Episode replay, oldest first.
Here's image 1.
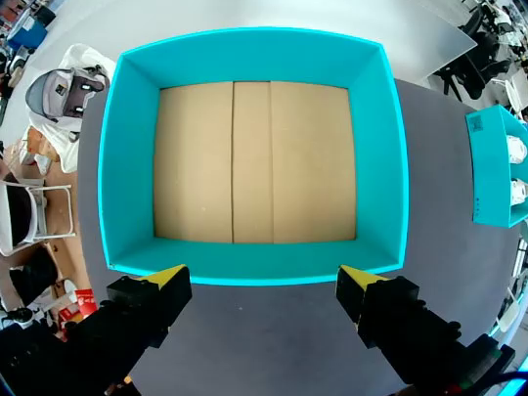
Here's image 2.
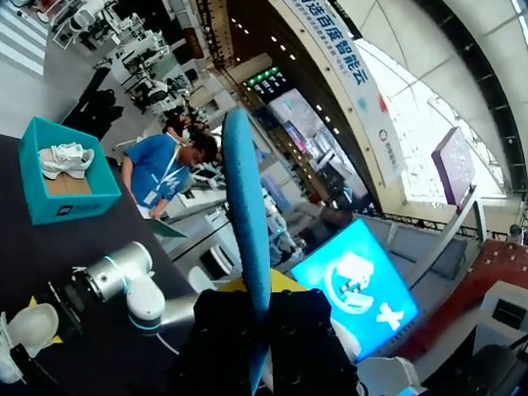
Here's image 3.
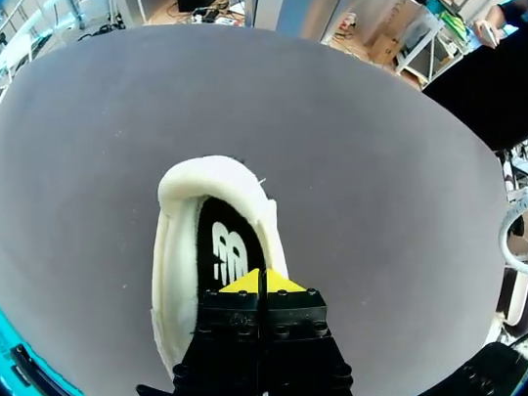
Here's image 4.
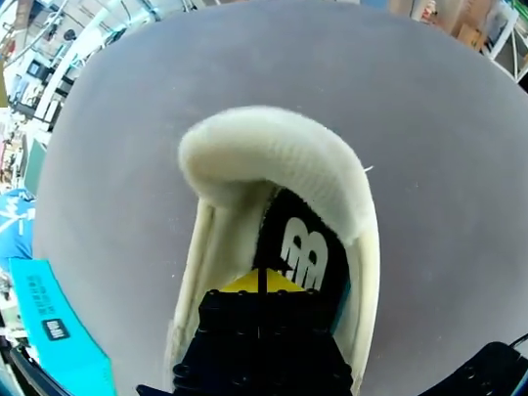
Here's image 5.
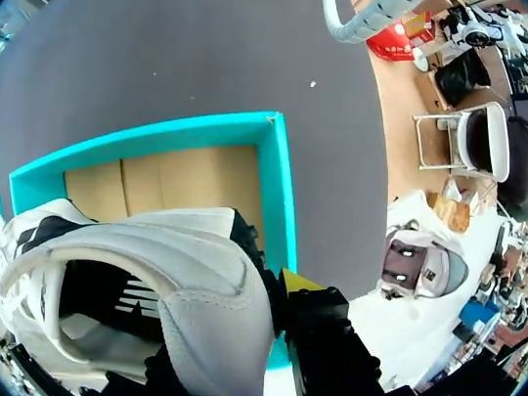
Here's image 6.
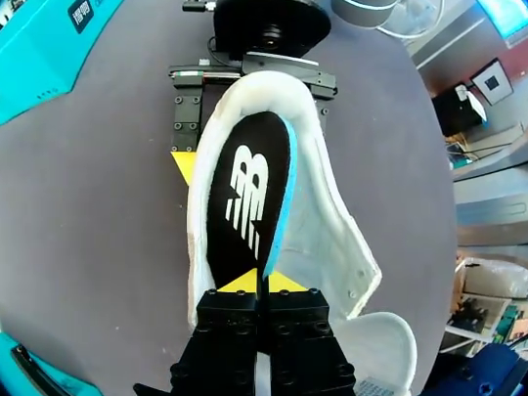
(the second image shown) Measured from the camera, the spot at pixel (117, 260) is 0.396 m away.
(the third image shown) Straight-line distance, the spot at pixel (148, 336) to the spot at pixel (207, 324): 0.173 m.
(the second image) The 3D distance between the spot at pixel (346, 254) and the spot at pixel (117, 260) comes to 1.392 m.
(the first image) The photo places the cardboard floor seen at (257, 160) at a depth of 0.329 m.
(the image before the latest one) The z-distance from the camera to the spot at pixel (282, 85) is 0.283 m.
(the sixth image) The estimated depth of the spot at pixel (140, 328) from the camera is 0.153 m.
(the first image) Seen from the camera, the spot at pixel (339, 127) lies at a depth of 0.328 m.
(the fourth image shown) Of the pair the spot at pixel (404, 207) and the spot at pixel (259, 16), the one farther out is the spot at pixel (259, 16).
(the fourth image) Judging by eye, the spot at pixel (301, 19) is 0.177 m from the camera.
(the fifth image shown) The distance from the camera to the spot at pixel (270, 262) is 0.280 m.
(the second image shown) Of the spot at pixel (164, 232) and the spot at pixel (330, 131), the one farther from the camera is the spot at pixel (330, 131).
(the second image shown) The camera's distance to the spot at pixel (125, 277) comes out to 0.391 m.
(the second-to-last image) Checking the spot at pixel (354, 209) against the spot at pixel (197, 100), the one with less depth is the spot at pixel (197, 100).
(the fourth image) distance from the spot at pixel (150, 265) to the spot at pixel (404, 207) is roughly 0.238 m
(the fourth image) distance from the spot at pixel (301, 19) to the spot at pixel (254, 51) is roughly 0.079 m
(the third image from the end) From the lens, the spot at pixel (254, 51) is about 0.186 m away.
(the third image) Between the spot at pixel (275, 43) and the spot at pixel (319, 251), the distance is 0.288 m.
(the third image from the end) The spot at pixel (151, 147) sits 0.205 m from the camera.
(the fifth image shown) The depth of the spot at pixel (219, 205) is 0.292 m.
